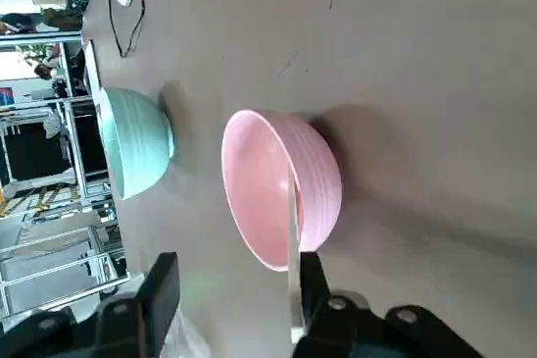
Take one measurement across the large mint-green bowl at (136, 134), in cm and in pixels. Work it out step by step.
True span ≈ 16.8 cm
Edges: (124, 89), (150, 187)
Span in pixels = √((150 - 124)² + (187 - 89)²) = 101 px
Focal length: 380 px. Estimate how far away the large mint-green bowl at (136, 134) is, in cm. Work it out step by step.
Depth = focal length × true span / span in pixels = 380 × 16.8 / 101 = 63.2 cm
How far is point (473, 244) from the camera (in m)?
0.196
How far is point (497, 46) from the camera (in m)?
0.169
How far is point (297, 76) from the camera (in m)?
0.308
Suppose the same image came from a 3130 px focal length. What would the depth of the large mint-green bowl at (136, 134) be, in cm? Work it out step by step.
Depth = focal length × true span / span in pixels = 3130 × 16.8 / 101 = 520.6 cm
